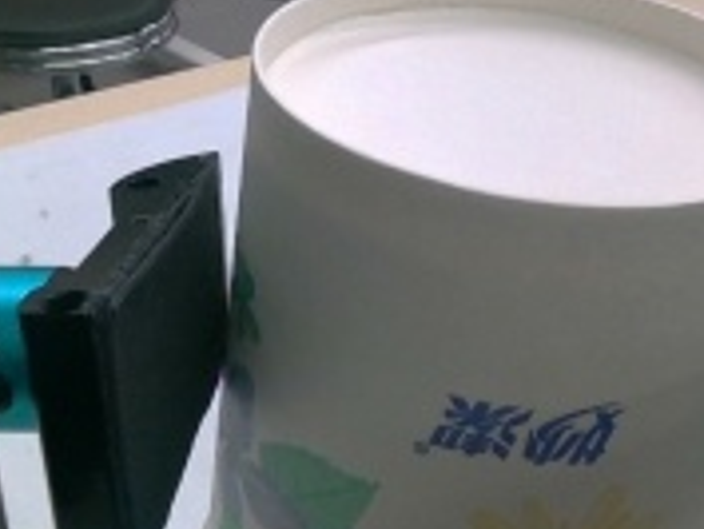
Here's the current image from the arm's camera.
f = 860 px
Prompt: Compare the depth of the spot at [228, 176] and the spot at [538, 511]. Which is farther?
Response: the spot at [228, 176]

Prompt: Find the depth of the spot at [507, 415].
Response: 74 mm

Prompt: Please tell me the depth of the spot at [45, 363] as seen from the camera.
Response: 76 mm

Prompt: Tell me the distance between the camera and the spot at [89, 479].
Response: 79 mm

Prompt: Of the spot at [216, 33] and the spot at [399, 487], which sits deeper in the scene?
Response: the spot at [216, 33]

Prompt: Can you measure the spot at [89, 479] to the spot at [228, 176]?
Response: 333 mm

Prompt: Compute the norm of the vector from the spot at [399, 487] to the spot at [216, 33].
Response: 2106 mm

